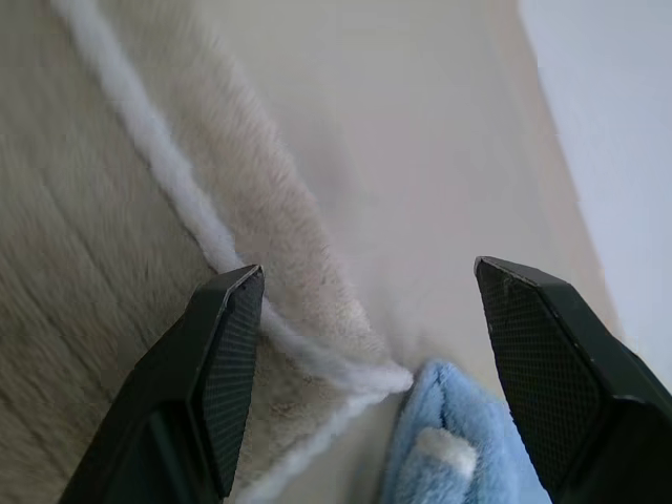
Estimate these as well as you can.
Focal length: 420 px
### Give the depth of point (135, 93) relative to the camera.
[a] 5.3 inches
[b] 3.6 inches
b

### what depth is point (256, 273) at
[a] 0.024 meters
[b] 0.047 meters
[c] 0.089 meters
c

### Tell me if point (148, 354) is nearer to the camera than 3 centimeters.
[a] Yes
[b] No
b

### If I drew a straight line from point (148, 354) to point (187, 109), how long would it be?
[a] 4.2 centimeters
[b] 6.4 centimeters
b

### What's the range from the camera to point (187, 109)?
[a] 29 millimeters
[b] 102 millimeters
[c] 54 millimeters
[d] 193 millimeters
b

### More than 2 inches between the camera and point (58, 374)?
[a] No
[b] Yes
b

